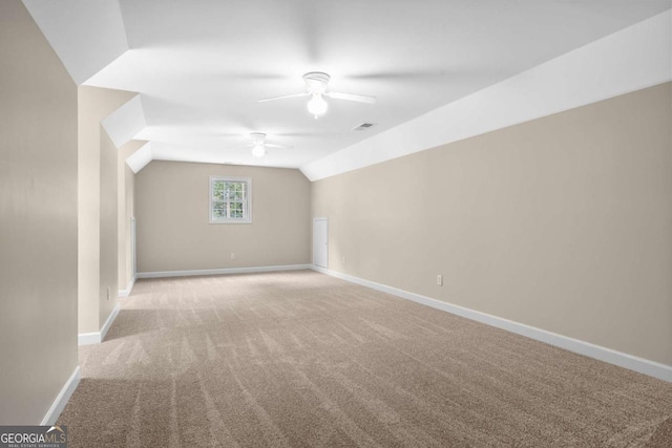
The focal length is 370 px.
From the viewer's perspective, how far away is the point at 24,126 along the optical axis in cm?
200

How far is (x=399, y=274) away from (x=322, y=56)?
416 centimetres

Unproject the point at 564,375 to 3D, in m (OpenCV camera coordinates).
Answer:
(1.91, 1.27, 3.14)

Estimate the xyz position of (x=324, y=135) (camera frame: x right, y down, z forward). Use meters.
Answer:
(-0.20, -1.58, 6.71)

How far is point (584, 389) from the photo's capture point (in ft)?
9.42

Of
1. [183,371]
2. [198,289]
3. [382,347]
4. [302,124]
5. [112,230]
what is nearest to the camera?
[183,371]

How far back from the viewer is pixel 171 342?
13.5ft

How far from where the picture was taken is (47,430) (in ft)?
7.22

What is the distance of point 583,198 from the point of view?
363cm

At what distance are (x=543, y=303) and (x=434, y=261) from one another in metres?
1.87

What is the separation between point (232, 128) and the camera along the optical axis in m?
6.12

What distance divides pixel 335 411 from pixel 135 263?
775cm

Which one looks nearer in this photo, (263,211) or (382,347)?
(382,347)

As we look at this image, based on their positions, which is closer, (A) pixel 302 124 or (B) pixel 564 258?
(B) pixel 564 258

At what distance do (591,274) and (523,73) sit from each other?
2.11 m

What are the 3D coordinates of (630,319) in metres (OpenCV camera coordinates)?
(2.56, 0.83, 3.26)

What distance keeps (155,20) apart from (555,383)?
4165 mm

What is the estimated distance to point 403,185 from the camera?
646cm

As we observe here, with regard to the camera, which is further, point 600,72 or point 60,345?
point 600,72

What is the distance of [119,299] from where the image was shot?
6328 millimetres

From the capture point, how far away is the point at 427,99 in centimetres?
468

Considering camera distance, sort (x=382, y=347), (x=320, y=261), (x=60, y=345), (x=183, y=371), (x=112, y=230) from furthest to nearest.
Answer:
(x=320, y=261)
(x=112, y=230)
(x=382, y=347)
(x=183, y=371)
(x=60, y=345)

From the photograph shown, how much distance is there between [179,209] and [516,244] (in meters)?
7.68
